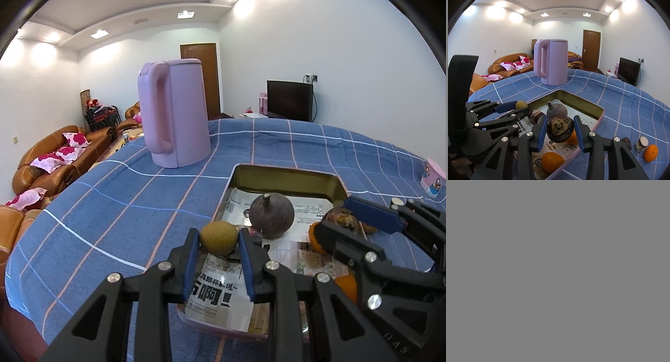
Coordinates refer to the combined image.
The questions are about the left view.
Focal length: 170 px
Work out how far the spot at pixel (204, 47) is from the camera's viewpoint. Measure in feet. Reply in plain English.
The scene depth at the spot at pixel (204, 47) is 10ft.

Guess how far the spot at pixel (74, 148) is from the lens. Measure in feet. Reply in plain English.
The camera is separated from the spot at pixel (74, 148) by 5ft.

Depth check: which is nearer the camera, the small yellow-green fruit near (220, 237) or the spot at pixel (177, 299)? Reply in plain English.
Between the small yellow-green fruit near (220, 237) and the spot at pixel (177, 299), the one that comes first in depth is the spot at pixel (177, 299).

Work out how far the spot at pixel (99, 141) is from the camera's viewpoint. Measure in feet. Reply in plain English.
The distance from the camera to the spot at pixel (99, 141) is 7ft.

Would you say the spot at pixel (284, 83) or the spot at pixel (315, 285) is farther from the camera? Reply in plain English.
Out of the spot at pixel (284, 83) and the spot at pixel (315, 285), the one further from the camera is the spot at pixel (284, 83).

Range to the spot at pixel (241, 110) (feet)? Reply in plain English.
The scene depth at the spot at pixel (241, 110) is 10ft.

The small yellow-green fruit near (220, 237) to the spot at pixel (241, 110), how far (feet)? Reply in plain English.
A string stretched from the small yellow-green fruit near (220, 237) to the spot at pixel (241, 110) would measure 11ft.

